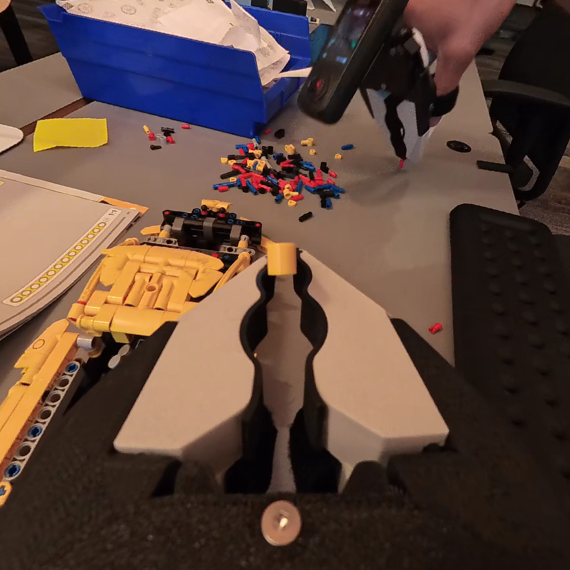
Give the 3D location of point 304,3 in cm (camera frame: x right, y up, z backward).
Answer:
(5.0, 67.9, -82.1)

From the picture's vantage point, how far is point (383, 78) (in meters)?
0.320

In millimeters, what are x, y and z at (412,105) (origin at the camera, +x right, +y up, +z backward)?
(123, 172, -322)

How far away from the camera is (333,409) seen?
0.231 ft

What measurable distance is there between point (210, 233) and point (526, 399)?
25.6cm

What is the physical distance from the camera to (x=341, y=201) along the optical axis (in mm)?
373

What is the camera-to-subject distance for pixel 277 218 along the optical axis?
34.4 centimetres

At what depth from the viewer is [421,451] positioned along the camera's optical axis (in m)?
0.063

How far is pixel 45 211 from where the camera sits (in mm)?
321

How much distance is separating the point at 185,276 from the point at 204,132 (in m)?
0.329

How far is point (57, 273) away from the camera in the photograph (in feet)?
0.891

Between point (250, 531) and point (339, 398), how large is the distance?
32 mm

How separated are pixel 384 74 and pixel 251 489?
352 mm

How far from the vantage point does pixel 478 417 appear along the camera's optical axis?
6.8cm

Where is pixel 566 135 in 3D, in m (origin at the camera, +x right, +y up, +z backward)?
(0.735, 0.390, -0.872)

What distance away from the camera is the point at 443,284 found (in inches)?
11.81
